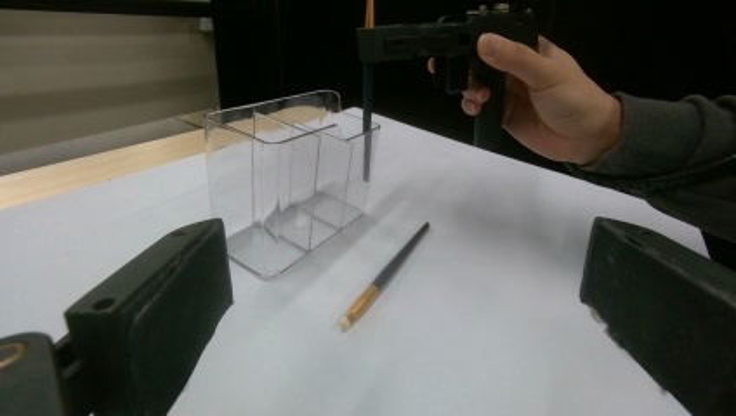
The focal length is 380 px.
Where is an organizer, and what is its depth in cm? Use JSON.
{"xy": [290, 148], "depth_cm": 21.8}
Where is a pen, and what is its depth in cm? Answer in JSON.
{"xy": [368, 295], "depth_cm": 25.0}
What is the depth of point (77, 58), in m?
1.247
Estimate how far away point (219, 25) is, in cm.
128.6
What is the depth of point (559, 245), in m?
0.350
